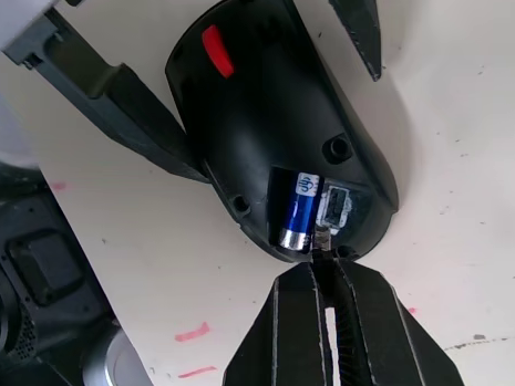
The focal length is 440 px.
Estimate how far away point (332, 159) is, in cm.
14.6
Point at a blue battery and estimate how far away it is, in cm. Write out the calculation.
Location: (296, 233)
Edges: (292, 249), (310, 173)
Size in pixels = sqrt((310 - 292)**2 + (249 - 173)**2) = 78 px
Actual size ~ 2.9 cm
Depth = focal length * actual size / size in pixels = 440 * 2.9 / 78 = 16.4 cm
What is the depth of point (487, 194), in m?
0.16
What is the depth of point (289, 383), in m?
0.06
